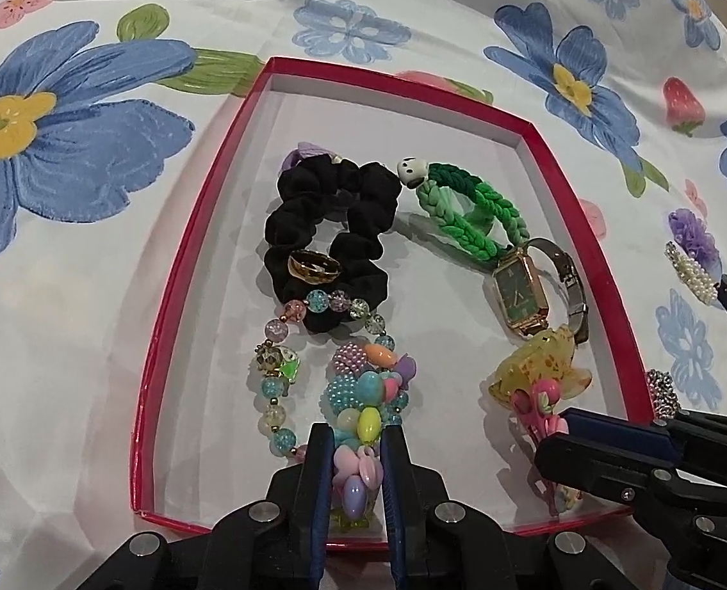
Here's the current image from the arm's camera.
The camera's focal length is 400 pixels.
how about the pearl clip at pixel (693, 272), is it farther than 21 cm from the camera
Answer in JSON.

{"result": true}

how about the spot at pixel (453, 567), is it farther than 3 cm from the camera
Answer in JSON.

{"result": true}

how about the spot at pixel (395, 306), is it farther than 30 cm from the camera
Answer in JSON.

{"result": false}

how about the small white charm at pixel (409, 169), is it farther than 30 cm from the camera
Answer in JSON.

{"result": false}

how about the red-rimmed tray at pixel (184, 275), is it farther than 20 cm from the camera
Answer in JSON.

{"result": false}

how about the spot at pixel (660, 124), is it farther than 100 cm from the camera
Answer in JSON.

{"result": false}

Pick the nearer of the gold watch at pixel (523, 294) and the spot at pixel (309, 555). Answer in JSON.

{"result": "spot at pixel (309, 555)"}

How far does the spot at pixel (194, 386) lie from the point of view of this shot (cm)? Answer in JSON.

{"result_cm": 12.5}

